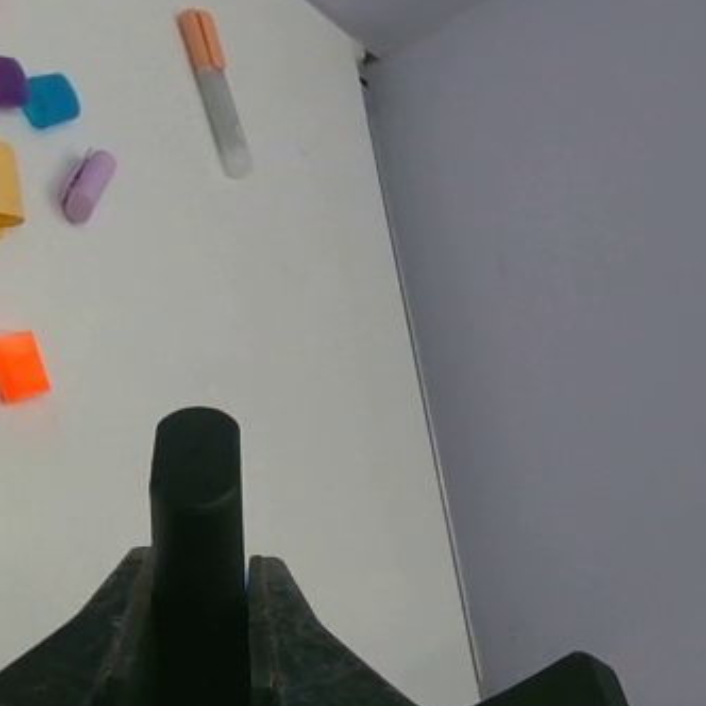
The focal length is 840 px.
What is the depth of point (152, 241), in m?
0.508
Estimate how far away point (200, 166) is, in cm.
56.6
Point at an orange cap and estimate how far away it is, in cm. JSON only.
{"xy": [196, 24], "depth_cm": 57.6}
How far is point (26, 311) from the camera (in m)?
0.417
